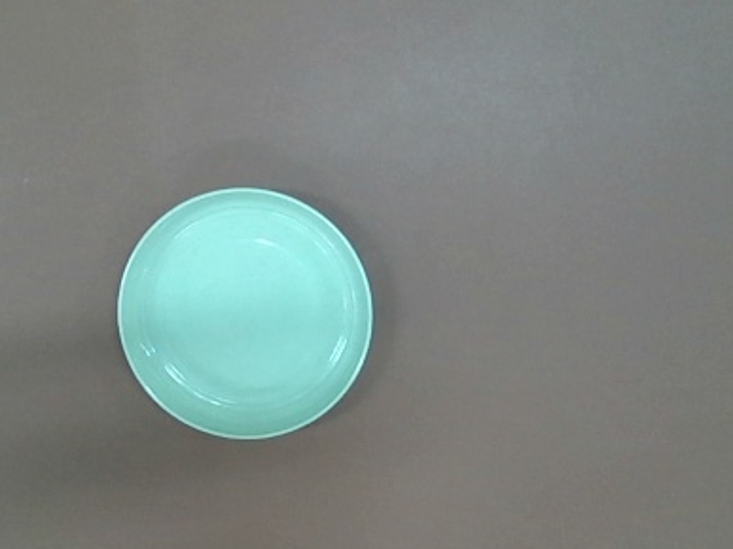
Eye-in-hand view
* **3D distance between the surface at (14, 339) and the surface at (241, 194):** 22.8 centimeters
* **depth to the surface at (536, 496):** 61.8 centimeters
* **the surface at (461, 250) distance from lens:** 59.3 centimeters
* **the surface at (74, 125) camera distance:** 57.1 centimeters
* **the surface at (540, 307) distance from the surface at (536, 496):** 16.2 centimeters
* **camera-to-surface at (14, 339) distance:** 58.7 centimeters
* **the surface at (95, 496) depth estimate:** 60.4 centimeters
